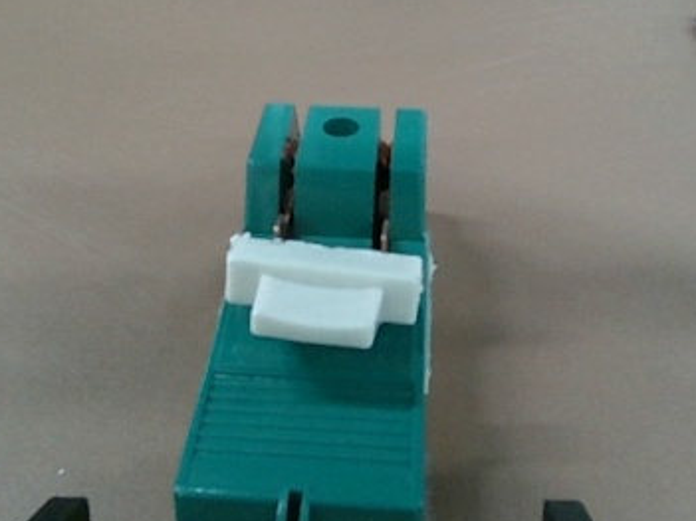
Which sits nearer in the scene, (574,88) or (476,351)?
(476,351)

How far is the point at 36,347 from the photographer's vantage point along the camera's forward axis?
19.5cm

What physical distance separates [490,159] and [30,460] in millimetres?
167

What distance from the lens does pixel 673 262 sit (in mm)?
219

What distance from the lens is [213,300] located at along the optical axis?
208 millimetres

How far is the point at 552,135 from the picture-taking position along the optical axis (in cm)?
27.0

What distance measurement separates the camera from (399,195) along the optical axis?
0.563 feet

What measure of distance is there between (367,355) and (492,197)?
0.355 ft

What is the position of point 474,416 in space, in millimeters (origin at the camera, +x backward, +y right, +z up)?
(-178, 29, -36)

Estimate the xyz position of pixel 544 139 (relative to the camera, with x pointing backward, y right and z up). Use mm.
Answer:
(-267, 69, 42)

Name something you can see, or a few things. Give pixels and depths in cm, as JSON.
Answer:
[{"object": "cream lever", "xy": [320, 290], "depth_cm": 14.6}]

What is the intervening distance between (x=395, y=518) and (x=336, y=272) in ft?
0.150

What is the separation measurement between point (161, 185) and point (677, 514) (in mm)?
174

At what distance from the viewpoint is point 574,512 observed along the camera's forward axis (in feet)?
0.461

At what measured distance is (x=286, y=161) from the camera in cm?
17.7

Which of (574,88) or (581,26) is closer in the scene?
(574,88)

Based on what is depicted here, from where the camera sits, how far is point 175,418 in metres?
0.178
